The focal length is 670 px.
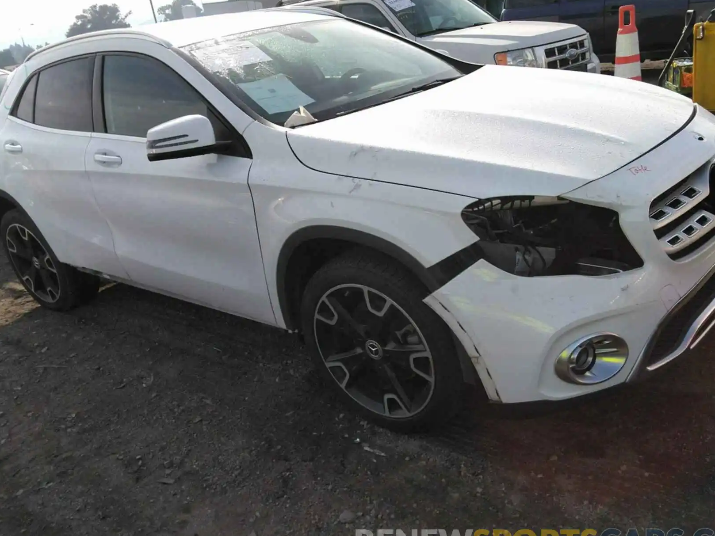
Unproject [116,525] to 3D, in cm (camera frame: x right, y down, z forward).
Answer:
(-100, 106, 277)

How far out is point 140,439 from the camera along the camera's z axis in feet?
10.8

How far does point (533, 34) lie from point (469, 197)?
5.69m

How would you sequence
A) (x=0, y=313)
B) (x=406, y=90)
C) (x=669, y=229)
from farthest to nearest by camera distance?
(x=0, y=313) → (x=406, y=90) → (x=669, y=229)

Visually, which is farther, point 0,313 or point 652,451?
point 0,313

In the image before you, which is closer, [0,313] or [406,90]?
[406,90]

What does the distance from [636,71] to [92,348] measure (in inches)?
220

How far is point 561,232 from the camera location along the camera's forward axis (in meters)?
2.32

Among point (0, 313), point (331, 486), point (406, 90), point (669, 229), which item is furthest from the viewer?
point (0, 313)

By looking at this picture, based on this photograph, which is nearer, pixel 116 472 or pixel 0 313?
pixel 116 472

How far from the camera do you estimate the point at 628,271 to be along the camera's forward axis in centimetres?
225

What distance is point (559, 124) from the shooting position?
2625 millimetres

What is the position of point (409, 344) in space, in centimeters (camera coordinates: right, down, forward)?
(21, 31, 268)

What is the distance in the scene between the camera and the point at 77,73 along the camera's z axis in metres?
3.93

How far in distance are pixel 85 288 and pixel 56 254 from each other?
436mm

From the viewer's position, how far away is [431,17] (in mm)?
8066

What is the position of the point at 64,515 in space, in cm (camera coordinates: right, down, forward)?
(-126, 106, 288)

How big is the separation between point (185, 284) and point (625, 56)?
5.07 m

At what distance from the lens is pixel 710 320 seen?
8.27 feet

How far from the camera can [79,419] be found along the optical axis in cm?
356

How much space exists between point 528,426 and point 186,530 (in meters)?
1.49

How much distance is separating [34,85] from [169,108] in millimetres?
1586

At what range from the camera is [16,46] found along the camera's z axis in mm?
71080
